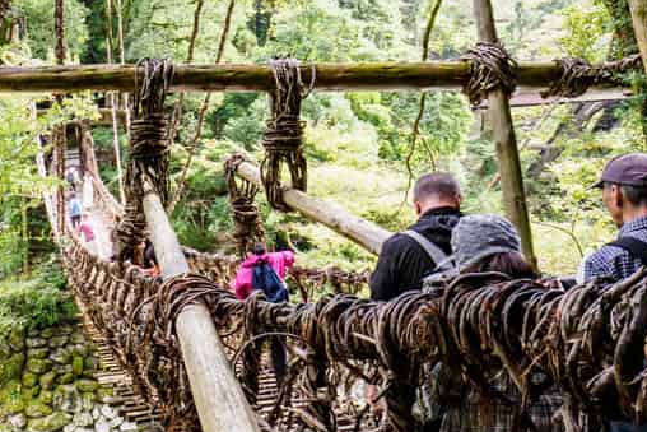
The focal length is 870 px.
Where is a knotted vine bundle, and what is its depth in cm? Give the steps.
Pixel: (145, 152)
Endpoints: (130, 259), (159, 59)
Span in pixels = sqrt((159 - 130)^2 + (259 - 59)^2) = 202 px
Real span: about 82.7 cm
Distance = focal length * real span / span in pixels = 870 * 82.7 / 202 = 356.2 cm
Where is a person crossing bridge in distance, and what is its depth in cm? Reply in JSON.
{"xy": [489, 419], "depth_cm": 258.9}
